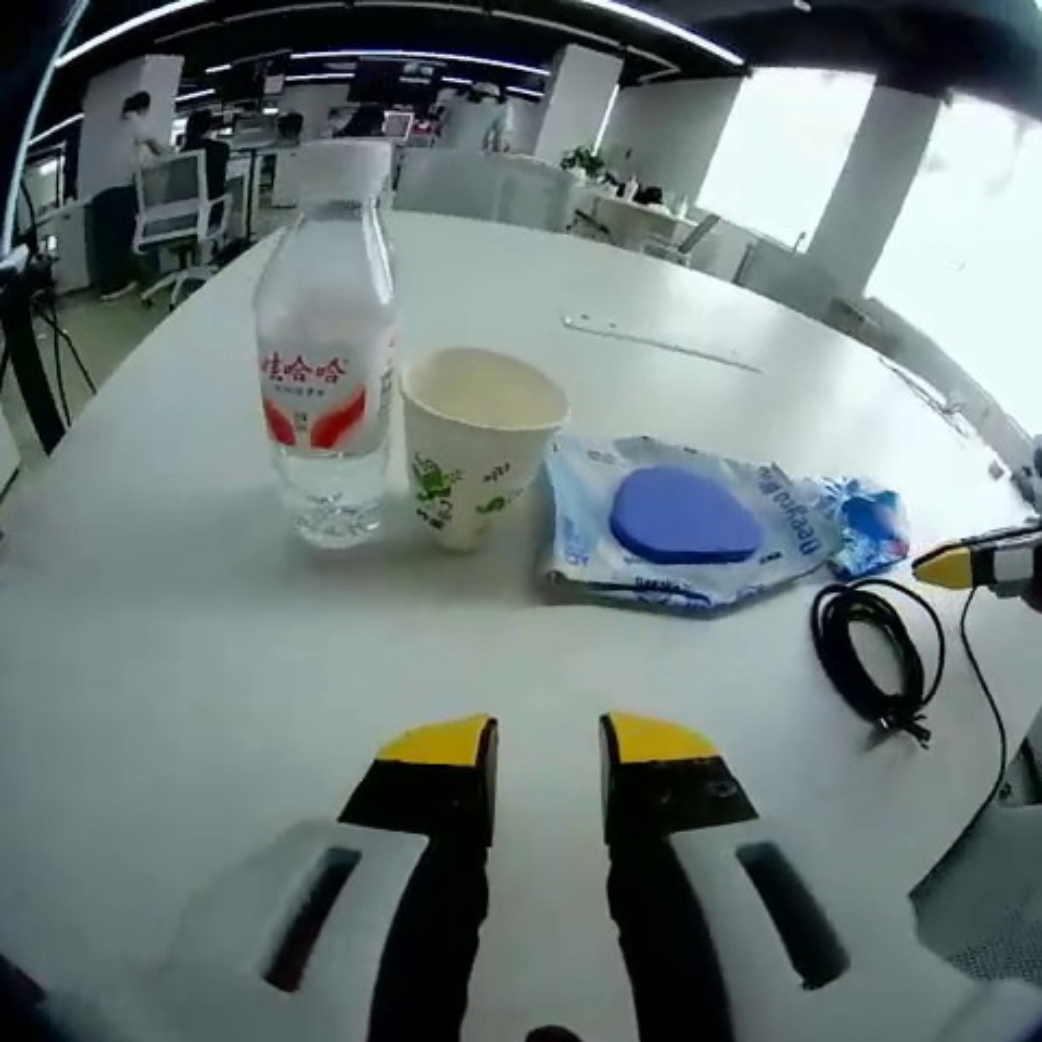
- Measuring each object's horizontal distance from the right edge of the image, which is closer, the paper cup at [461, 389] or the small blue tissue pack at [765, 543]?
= the small blue tissue pack
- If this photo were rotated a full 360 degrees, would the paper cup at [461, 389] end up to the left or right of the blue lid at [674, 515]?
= left
